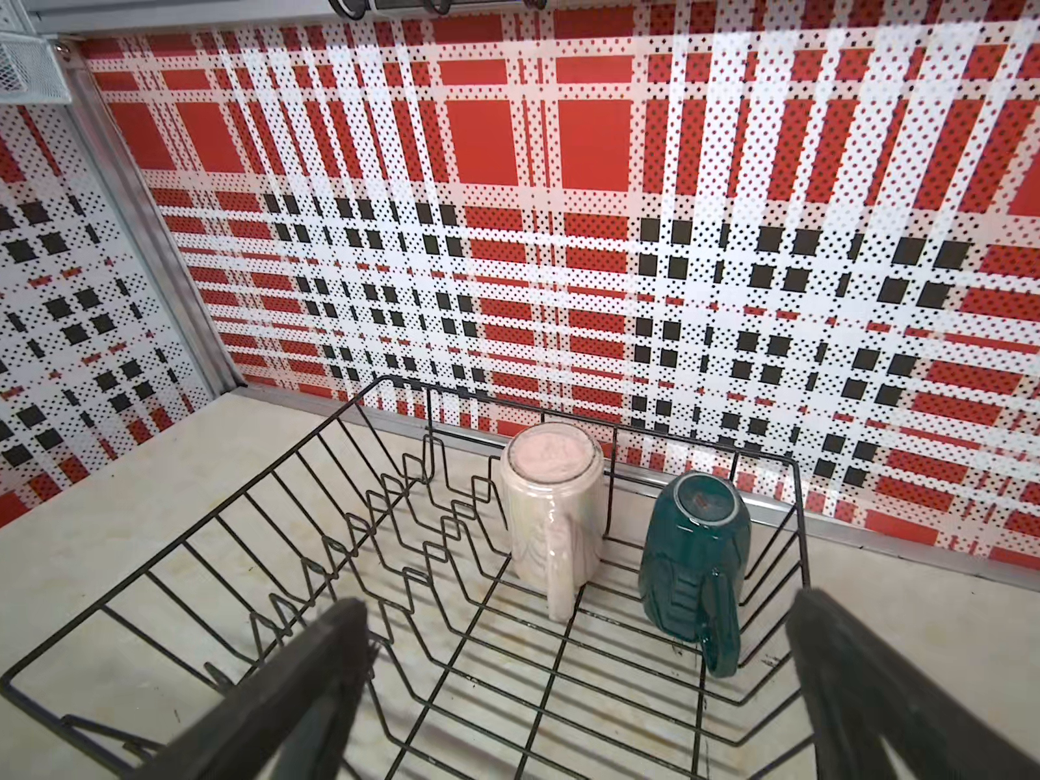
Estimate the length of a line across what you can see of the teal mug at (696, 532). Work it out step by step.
Actual size ≈ 12.6 cm
Edges: (687, 640), (702, 472)
Apparent size = √((702 − 687)² + (640 − 472)²) = 169 px
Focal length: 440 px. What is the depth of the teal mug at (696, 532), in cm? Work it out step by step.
Depth = focal length × actual size ÷ apparent size = 440 × 12.6 ÷ 169 = 32.8 cm
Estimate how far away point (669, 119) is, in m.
0.372
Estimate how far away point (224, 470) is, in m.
0.551
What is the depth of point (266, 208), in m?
0.554
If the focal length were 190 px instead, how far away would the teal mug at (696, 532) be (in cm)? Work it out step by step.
Depth = focal length × actual size ÷ apparent size = 190 × 12.6 ÷ 169 = 14.2 cm
